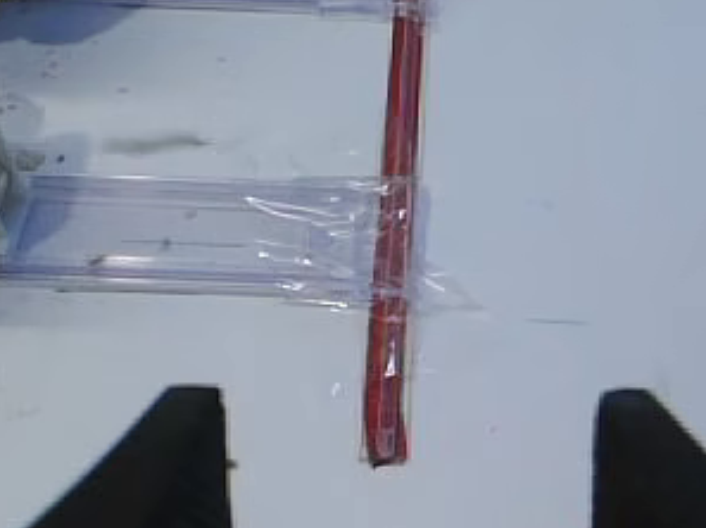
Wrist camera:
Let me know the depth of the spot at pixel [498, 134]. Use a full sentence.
The estimated depth of the spot at pixel [498, 134] from the camera is 355 millimetres.
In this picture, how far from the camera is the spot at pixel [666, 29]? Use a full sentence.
The spot at pixel [666, 29] is at a depth of 374 millimetres.
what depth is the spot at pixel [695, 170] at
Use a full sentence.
Looking through the camera, the spot at pixel [695, 170] is about 345 millimetres away.
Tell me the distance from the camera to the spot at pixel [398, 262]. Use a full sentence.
Measured from the camera, the spot at pixel [398, 262] is 332 millimetres away.
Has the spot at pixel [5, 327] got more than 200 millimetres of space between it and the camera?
yes
